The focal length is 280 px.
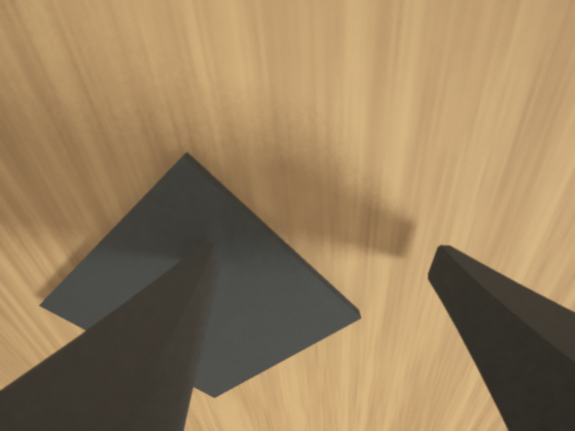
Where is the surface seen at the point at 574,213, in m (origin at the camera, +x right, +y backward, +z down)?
(0.112, -0.107, -0.001)

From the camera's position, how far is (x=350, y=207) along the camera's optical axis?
10.6 cm

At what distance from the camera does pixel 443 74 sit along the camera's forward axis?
0.08 metres

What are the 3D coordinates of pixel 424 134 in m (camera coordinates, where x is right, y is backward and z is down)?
(0.046, -0.092, -0.027)

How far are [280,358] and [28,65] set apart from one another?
15.4cm

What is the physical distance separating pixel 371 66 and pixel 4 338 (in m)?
0.21

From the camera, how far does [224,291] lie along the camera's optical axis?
0.395ft

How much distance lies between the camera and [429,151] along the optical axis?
0.311ft

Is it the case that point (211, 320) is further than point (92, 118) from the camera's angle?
Yes

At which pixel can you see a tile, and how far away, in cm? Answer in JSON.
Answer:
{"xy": [252, 286], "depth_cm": 11.9}

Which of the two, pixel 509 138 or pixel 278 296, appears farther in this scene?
pixel 278 296

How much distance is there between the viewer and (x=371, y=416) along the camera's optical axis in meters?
0.18

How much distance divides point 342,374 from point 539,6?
0.18m

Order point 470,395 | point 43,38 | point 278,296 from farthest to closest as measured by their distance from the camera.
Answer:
point 470,395 > point 278,296 > point 43,38

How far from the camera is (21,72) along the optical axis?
0.271 feet

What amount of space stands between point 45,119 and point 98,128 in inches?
0.65

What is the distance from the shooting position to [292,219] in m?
0.11

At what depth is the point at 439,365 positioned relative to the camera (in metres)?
0.16
